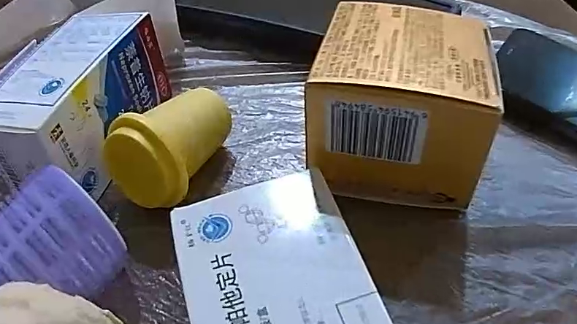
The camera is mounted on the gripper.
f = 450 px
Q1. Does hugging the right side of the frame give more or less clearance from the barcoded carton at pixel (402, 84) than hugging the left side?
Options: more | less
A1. less

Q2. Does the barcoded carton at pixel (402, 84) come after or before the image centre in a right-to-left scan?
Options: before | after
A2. before

